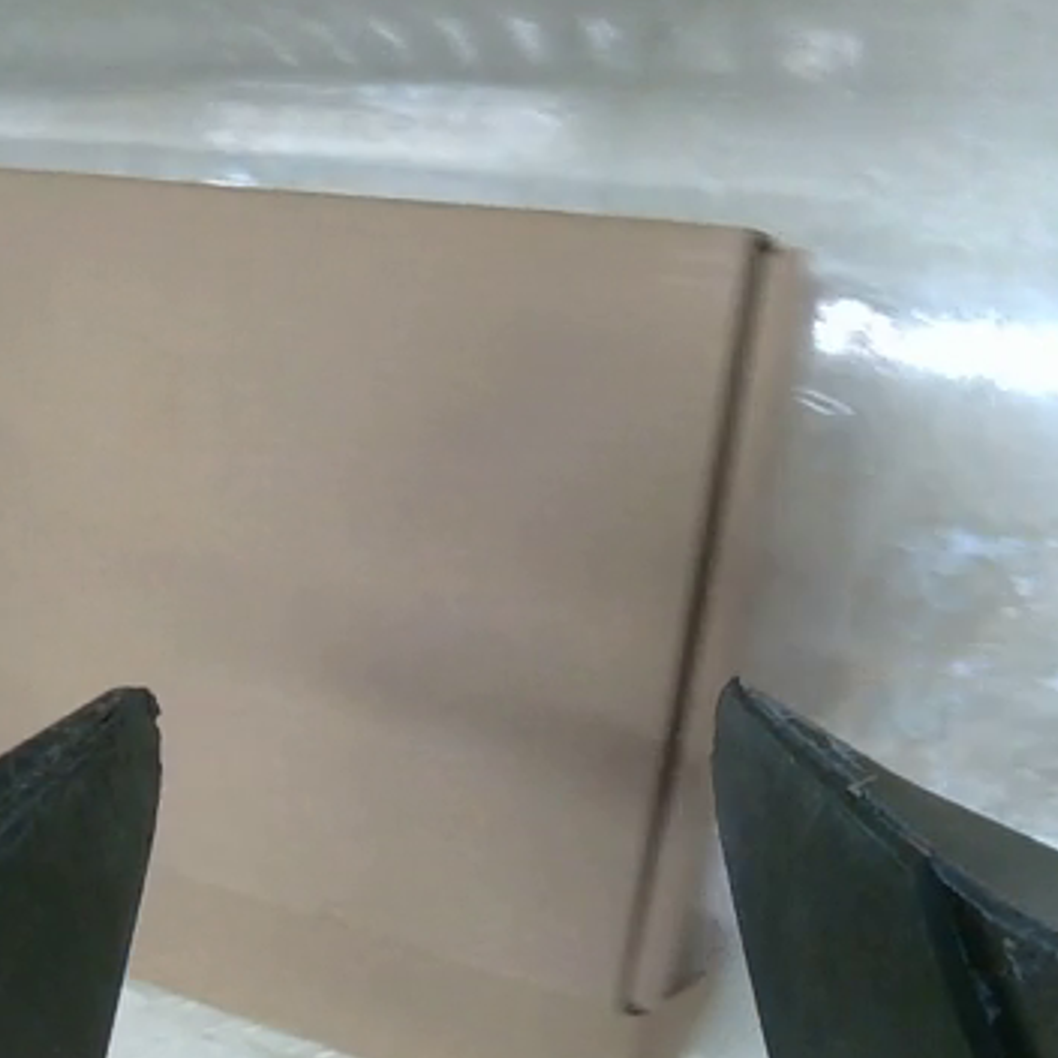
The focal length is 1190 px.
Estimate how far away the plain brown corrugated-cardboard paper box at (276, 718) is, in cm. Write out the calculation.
True size ≈ 15.8 cm
Edge pixels: (252, 1015), (320, 197)
Size in pixels = √((320 - 252)² + (1015 - 197)²) = 821 px
Distance = focal length × true size / size in pixels = 1190 × 15.8 / 821 = 22.9 cm
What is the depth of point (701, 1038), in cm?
23.1
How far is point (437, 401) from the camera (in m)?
0.20
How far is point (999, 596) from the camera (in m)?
0.20
